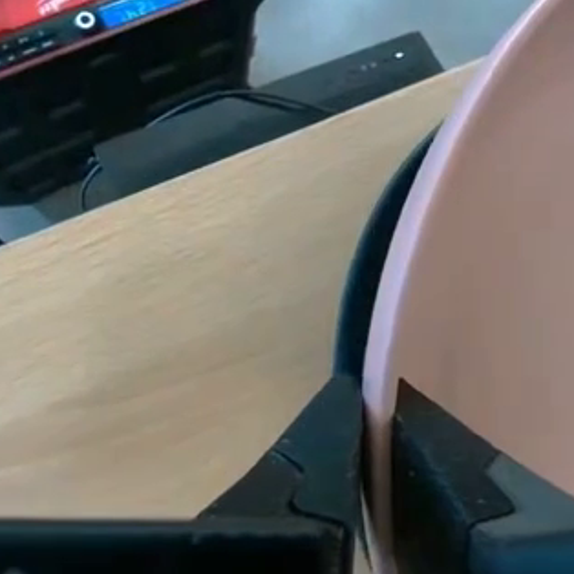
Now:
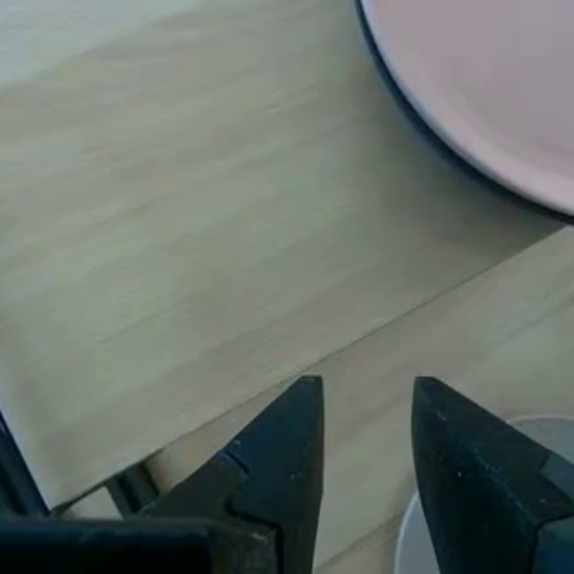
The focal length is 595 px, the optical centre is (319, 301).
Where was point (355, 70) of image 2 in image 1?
hidden
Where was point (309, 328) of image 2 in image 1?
out of view
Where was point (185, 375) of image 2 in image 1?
out of view
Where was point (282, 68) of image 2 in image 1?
hidden
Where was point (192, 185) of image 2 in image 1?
out of view
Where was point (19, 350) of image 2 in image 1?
out of view
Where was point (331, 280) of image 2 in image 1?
out of view
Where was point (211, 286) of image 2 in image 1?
out of view
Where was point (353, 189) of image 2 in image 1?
out of view
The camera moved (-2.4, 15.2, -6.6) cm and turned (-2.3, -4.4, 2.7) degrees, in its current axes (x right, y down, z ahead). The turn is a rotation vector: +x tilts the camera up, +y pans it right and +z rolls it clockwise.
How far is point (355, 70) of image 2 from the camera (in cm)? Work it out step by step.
Same point in image 1: hidden, so can't triangulate
Estimated depth ≈ 23.8 cm
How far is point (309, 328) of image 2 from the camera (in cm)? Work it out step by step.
Same point in image 1: out of view, so can't triangulate
Estimated depth ≈ 22.1 cm
